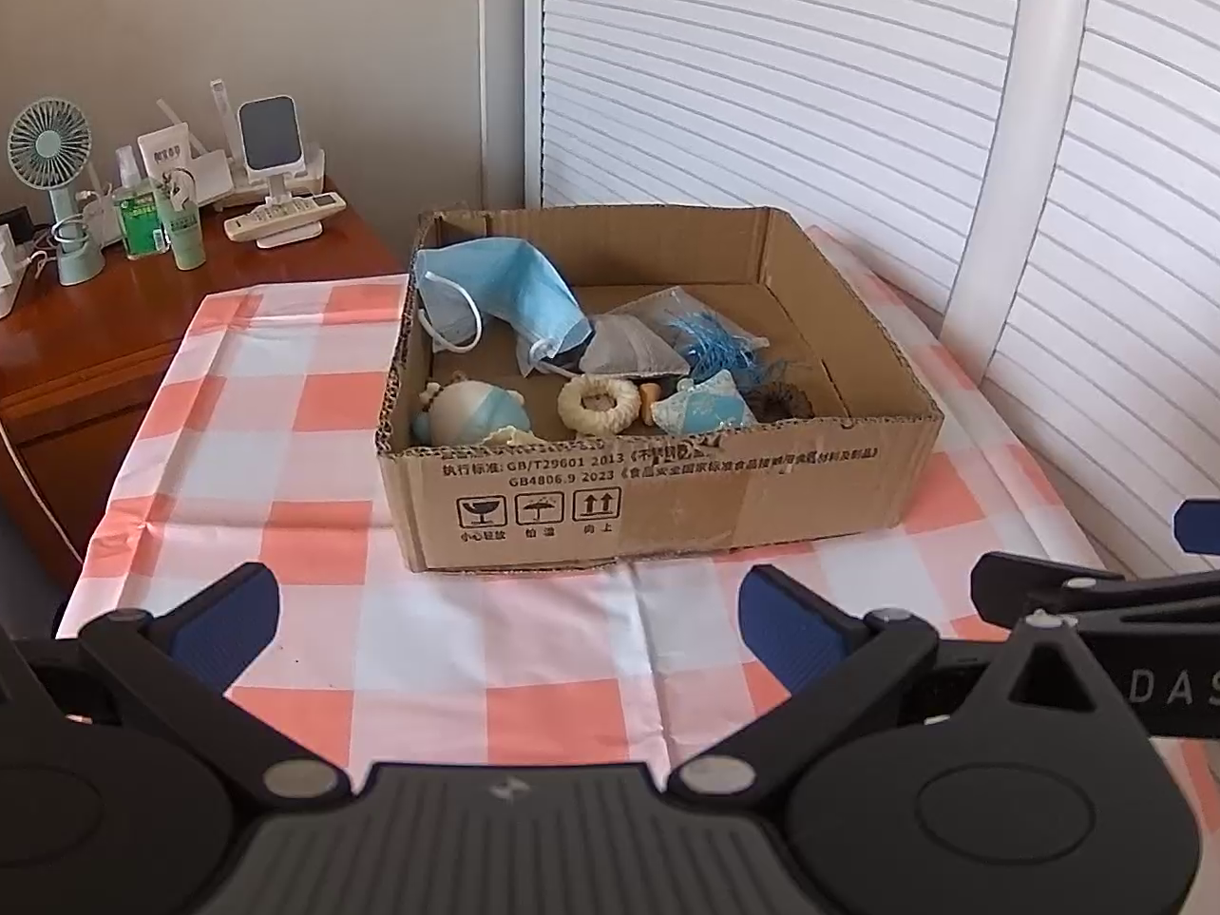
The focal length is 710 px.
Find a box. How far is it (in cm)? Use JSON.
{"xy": [646, 491], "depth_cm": 29.6}
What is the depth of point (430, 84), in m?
0.995
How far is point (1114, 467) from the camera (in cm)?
36.4
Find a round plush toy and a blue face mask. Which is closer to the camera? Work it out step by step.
Round plush toy: at (467, 413), depth ≈ 32.7 cm
Blue face mask: at (493, 276), depth ≈ 43.3 cm
Depths: 32.7 < 43.3
Answer: round plush toy
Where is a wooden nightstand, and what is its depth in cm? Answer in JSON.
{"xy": [81, 358], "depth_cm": 58.1}
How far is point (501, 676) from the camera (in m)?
0.287
